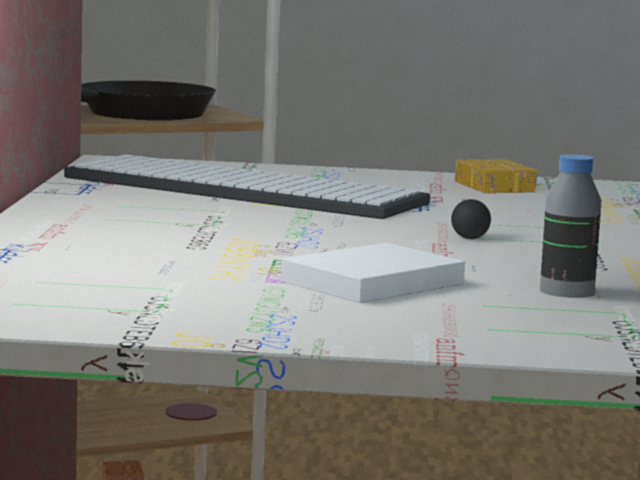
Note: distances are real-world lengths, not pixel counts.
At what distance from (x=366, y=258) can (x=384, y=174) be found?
654 millimetres

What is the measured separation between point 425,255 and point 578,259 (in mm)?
146

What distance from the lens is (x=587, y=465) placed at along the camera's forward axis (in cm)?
375.8

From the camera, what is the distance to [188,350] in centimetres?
127.8

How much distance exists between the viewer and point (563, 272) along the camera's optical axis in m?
1.502

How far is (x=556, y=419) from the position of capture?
4096mm

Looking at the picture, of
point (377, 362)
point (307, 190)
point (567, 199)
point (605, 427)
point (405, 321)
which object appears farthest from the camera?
point (605, 427)

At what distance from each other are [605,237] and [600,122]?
11.346 feet

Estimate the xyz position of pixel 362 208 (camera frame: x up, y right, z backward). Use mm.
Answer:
(35, 48, -1860)

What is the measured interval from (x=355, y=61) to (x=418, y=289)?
3.972 m

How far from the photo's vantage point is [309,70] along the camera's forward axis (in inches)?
215.73

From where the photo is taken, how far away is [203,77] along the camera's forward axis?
5.607 meters

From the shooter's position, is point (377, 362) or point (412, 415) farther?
point (412, 415)

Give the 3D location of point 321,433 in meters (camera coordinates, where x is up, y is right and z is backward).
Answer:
(-0.455, 0.004, -3.909)

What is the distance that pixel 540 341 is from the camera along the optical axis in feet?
4.412

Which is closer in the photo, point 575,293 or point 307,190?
point 575,293

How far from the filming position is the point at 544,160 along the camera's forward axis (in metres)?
5.273
